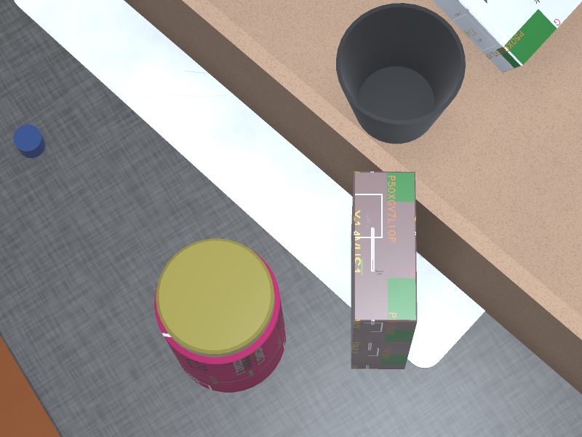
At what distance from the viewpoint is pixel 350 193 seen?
1103mm

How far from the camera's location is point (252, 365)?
994 mm

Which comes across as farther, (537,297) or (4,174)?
(4,174)

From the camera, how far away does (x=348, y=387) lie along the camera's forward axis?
107.1cm

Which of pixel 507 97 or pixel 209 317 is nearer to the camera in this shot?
pixel 209 317

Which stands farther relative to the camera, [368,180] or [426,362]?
[426,362]

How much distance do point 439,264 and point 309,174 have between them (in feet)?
0.391

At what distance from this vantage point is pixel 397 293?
0.909 metres

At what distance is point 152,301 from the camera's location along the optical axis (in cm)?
109.1

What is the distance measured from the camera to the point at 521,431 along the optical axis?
1.059 meters

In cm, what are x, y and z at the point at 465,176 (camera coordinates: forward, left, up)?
(110.7, -12.9, 3.1)

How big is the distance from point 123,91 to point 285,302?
20.4 cm

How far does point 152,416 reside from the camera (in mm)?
1069

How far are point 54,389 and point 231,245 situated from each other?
8.24 inches

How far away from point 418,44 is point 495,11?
0.060 meters

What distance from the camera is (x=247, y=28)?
3.749 ft

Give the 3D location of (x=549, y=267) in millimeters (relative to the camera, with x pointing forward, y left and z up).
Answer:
(1087, -188, -36)

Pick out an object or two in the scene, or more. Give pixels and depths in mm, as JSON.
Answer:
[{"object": "jar", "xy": [221, 315], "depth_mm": 941}, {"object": "cap", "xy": [29, 141], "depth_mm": 1109}]
